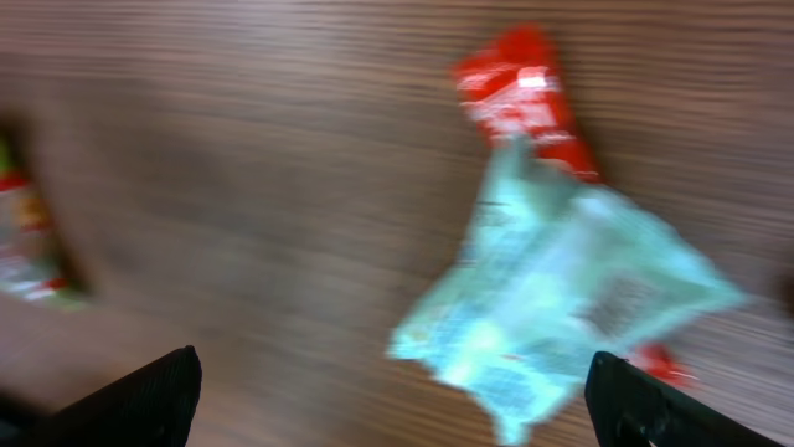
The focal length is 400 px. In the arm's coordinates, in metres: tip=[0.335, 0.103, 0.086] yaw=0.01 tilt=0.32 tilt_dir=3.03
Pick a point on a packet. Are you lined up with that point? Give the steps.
Packet: at (34, 281)
Where the gripper would land: (463, 222)
Error right in the image: about -0.290 m
Error up in the image: about -0.076 m
Image right, in the arm's axes = (cos(yaw), sin(yaw)) = (cos(0.01), sin(0.01)) = (1.000, 0.010)
Image up, in the arm's axes = (-sin(yaw), cos(yaw)) = (-0.010, 1.000)
Move = error right * image right + error up * image up = -0.290 * (1.000, 0.010) + (-0.076) * (-0.010, 1.000) = (-0.289, -0.079) m
Target = tip + move = (0.335, 0.103) + (-0.289, -0.079) = (0.046, 0.024) m
Length of the move = sqrt((-0.289)^2 + (-0.079)^2) = 0.300 m
Lined up (within 0.02 m)? 0.300 >= 0.02, so no
